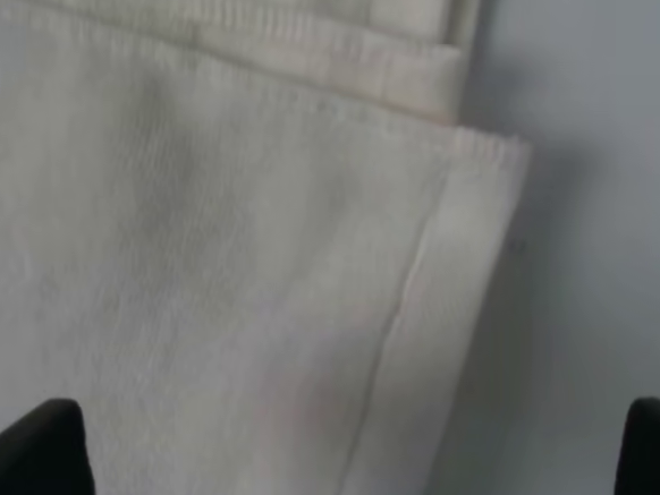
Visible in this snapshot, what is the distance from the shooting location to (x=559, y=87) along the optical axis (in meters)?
0.169

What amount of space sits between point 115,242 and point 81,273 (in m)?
0.011

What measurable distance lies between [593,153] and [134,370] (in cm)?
12.6

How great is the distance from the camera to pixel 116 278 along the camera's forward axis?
6.68 inches

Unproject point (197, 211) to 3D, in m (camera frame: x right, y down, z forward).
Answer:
(-0.032, -0.009, 0.168)

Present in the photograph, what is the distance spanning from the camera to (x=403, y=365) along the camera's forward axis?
17.8cm

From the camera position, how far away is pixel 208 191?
168 mm

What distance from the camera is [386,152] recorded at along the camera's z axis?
167mm

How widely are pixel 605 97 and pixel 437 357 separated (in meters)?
0.076

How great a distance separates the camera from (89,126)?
0.537 feet

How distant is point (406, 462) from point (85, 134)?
0.380 feet

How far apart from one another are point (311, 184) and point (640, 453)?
0.094m

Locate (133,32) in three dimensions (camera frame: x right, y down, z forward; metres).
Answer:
(-0.046, -0.050, 0.162)

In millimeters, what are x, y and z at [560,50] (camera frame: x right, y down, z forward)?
(56, -48, 168)

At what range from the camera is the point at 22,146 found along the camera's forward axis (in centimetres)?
16.4

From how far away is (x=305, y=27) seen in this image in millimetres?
162

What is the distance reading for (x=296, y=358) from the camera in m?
0.175

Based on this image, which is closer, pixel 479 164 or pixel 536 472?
pixel 479 164

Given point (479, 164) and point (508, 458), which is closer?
point (479, 164)

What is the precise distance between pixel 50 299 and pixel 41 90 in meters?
0.050
